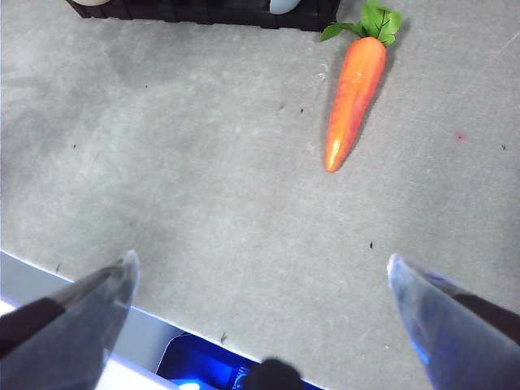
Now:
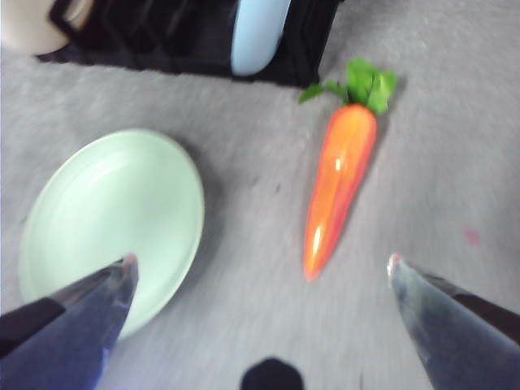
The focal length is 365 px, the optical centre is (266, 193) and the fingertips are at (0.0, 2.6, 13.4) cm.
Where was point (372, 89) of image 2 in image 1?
[382, 25]
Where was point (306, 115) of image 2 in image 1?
[326, 53]
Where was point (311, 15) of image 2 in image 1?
out of view
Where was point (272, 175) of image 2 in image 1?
[297, 101]
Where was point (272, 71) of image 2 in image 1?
[297, 14]
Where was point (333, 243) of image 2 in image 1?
[350, 144]
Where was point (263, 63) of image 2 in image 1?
[293, 4]
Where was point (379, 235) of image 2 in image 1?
[386, 141]
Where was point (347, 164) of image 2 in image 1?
[362, 81]
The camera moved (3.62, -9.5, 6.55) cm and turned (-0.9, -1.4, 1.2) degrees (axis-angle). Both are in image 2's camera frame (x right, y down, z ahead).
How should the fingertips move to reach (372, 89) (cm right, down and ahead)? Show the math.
Same point in image 1: (382, 25)
Lens distortion: small
With the camera's turn undone = (382, 25) rotated by (0.9, 1.4, -1.2) degrees = (389, 14)
Disparity in y = 14 - 89 = -75 px
Pixels from centre = 14 - 193 = -179 px
Depth = (focal length * move down - pixels from centre * move ahead) / disparity = (365 * (-9.5) - (-179) * 6.55) / (-75) = (-3467.5 - (-1172.45)) / (-75) = -2295.05 / (-75) = 30.6 cm
Right of the camera = (x - centre x) * depth / focal length = (372 - 266) * 30.6 / 365 = 8.9 cm
Down from the camera = (y - centre y) * depth / focal length = (89 - 193) * 30.6 / 365 = -8.7 cm
Offset = (right, down, depth) - fingertips = (8.9, -8.7, 30.6) - (0.0, 2.6, 13.4) = (8.9, -11.3, 17.2) cm
Between the fingers? no
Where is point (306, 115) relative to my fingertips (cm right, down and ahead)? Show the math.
Same point in image 1: (326, 53)
Lens distortion: small
With the camera's turn undone = (326, 53) rotated by (0.9, 1.4, -1.2) degrees = (333, 44)
Disparity in y = 44 - 115 = -71 px
Pixels from centre = 44 - 193 = -149 px
Depth = (focal length * move down - pixels from centre * move ahead) / disparity = (365 * (-9.5) - (-149) * 6.55) / (-71) = (-3467.5 - (-975.95)) / (-71) = -2491.55 / (-71) = 35.1 cm
Right of the camera = (x - centre x) * depth / focal length = (306 - 266) * 35.1 / 365 = 3.8 cm
Down from the camera = (y - centre y) * depth / focal length = (115 - 193) * 35.1 / 365 = -7.5 cm
Offset = (right, down, depth) - fingertips = (3.8, -7.5, 35.1) - (0.0, 2.6, 13.4) = (3.8, -10.1, 21.7) cm
Between the fingers? no
